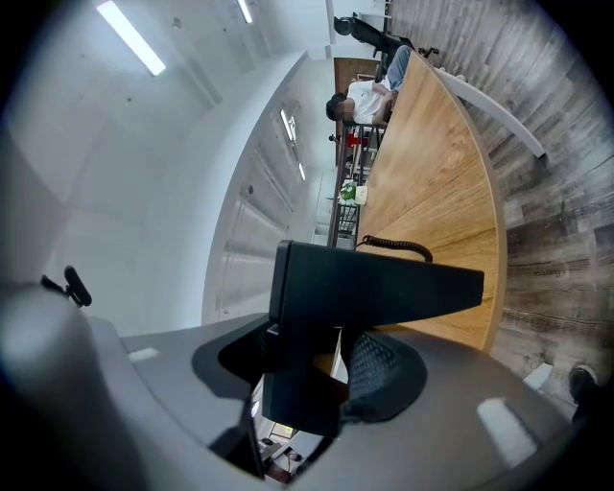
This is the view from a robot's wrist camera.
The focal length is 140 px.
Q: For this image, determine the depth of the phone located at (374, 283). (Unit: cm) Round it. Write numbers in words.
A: Eight centimetres
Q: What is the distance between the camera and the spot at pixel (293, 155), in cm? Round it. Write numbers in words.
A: Five hundred two centimetres
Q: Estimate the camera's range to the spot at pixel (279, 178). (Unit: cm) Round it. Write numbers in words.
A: Five hundred four centimetres
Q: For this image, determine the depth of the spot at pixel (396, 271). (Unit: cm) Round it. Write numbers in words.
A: Nine centimetres
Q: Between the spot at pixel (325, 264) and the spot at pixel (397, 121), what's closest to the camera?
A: The spot at pixel (325, 264)
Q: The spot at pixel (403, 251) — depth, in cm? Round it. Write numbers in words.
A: Thirty-three centimetres
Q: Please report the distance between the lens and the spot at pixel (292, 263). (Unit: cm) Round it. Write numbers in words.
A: Eight centimetres
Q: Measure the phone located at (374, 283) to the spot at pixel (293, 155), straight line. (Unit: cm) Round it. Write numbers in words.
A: Six hundred two centimetres
